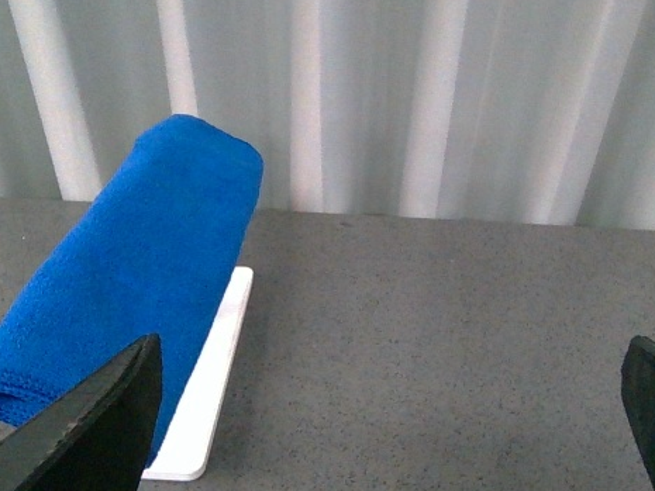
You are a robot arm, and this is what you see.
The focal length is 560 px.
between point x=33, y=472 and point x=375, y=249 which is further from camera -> Point x=375, y=249.
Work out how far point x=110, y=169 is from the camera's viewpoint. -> Around 27.2 inches.
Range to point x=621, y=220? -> Around 28.2 inches.
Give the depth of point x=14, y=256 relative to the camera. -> Around 23.8 inches.
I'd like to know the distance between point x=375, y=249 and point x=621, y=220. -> Around 13.2 inches.
